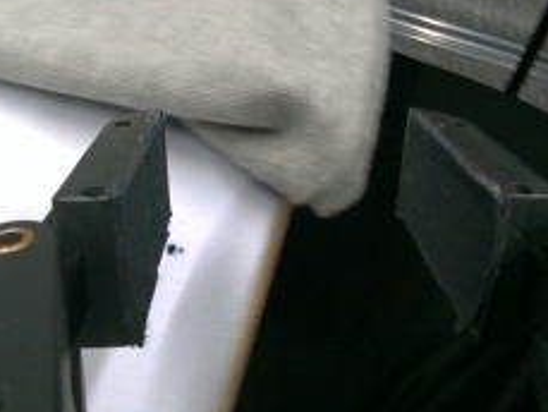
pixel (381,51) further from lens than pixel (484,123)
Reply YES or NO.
NO
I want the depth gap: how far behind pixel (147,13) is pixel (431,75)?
Roughly 155 millimetres farther from the camera.
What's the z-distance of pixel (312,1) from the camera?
Maybe 167 millimetres.
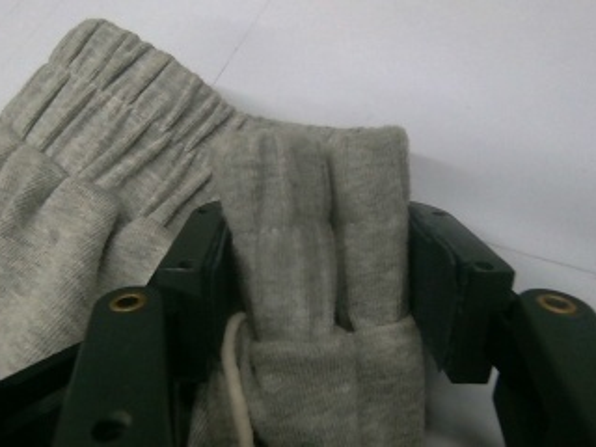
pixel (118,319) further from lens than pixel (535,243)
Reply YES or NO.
NO
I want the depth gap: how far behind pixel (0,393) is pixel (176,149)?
Roughly 58 millimetres farther from the camera.
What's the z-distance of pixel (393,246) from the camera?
Maybe 85 millimetres.
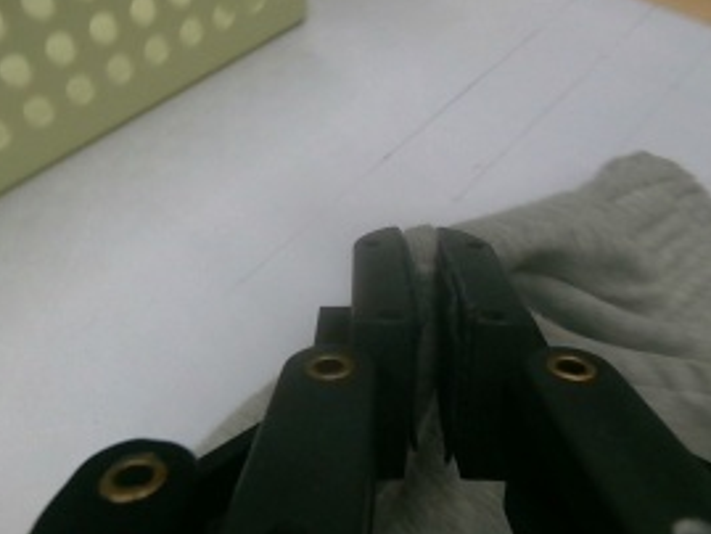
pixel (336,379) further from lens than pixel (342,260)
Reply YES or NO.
NO
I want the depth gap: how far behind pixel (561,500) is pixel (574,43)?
Roughly 174 millimetres farther from the camera.
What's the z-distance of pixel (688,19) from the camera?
Maybe 243 millimetres.
